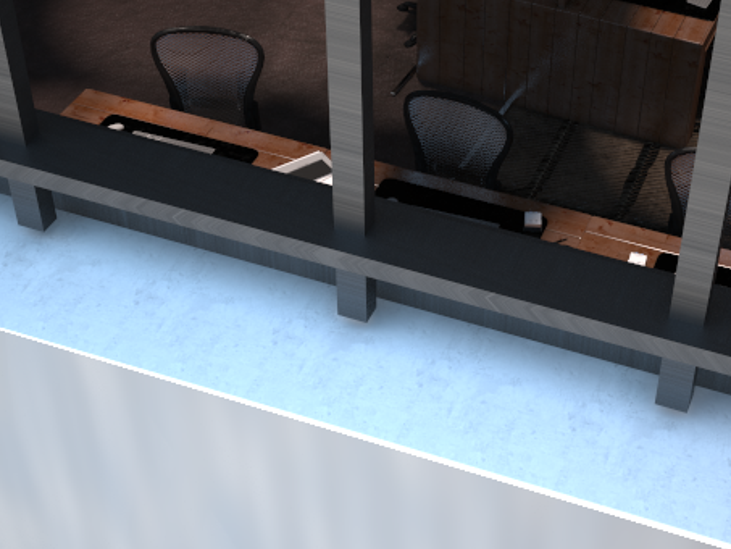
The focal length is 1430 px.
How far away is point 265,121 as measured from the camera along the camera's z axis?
8.57 m

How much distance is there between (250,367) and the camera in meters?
2.68

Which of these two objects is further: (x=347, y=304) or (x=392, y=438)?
(x=347, y=304)

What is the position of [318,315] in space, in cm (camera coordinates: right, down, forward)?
(-9, 8, 278)

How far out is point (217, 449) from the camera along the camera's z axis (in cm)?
379

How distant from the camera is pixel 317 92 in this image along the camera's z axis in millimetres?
8784

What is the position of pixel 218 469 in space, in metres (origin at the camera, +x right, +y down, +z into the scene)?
(-0.38, 0.51, 3.84)

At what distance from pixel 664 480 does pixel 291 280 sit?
847mm

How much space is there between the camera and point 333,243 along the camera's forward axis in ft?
8.41

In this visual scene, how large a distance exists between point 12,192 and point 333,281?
66 centimetres

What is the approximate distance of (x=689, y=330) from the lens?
7.82 feet

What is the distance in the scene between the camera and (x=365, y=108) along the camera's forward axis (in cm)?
240

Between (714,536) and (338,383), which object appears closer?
(714,536)

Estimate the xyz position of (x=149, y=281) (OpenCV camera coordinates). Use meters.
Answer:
(-0.42, 0.01, 2.86)

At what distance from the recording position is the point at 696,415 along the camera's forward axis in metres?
2.57

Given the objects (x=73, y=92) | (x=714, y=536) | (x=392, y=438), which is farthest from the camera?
(x=73, y=92)

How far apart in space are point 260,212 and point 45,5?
7356mm

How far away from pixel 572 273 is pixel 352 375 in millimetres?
459

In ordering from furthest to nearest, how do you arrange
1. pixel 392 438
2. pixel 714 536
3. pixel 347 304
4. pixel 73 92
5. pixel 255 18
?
pixel 255 18, pixel 73 92, pixel 347 304, pixel 392 438, pixel 714 536

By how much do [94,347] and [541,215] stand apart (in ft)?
13.9

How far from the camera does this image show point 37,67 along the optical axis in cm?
902

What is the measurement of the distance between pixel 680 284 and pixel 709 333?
102mm

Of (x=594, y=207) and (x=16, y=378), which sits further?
(x=594, y=207)
